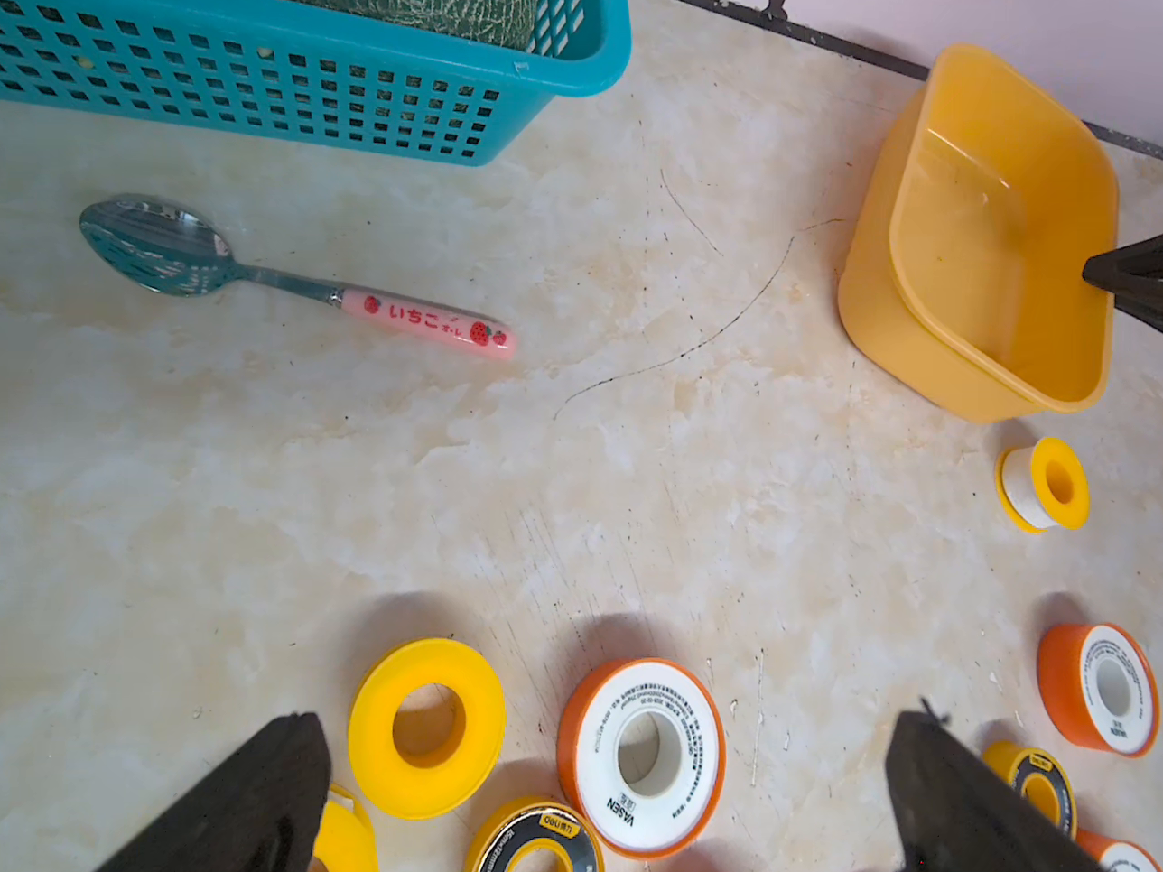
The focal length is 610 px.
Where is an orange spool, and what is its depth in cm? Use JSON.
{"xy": [1094, 669], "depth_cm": 36.0}
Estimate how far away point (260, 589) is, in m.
0.24
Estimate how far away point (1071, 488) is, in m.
0.40
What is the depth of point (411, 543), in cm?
26.2
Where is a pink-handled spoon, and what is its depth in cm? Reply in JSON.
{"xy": [149, 236], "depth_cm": 23.9}
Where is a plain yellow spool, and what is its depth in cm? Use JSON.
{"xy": [420, 785], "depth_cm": 21.9}
